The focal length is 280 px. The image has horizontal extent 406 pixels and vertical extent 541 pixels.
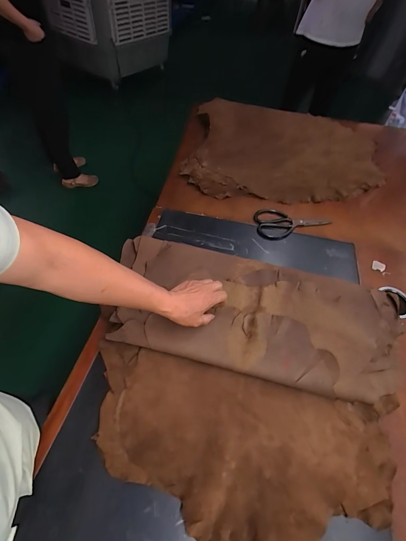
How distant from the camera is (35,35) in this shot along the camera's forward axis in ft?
4.663

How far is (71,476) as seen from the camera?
45.4 cm

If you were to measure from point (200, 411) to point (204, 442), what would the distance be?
0.049 m

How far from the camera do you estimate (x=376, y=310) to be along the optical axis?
2.116 ft

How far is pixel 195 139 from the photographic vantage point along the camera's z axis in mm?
1187

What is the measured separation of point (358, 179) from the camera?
1.018 metres

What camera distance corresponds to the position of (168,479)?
0.455m

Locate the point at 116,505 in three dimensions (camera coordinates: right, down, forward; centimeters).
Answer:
(-13.7, 37.2, 43.6)

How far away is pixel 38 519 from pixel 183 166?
96.5cm

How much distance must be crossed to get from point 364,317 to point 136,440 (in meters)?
0.538

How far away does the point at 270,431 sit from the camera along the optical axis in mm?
495

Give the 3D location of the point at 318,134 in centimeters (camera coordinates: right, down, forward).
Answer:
(52.4, -62.1, 125.8)

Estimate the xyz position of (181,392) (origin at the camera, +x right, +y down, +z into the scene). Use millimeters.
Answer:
(-42, 233, 526)

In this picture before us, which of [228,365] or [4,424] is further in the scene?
[228,365]

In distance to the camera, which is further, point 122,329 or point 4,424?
point 122,329

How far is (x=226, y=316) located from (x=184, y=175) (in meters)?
0.585

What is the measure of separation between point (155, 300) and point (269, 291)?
0.294 metres

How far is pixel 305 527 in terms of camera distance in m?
0.430

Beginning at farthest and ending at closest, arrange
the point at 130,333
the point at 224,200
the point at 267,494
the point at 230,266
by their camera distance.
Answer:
1. the point at 224,200
2. the point at 230,266
3. the point at 130,333
4. the point at 267,494

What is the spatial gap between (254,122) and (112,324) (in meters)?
1.079

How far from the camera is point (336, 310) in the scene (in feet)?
2.052

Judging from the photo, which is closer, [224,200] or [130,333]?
[130,333]

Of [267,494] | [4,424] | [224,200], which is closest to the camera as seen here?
[4,424]
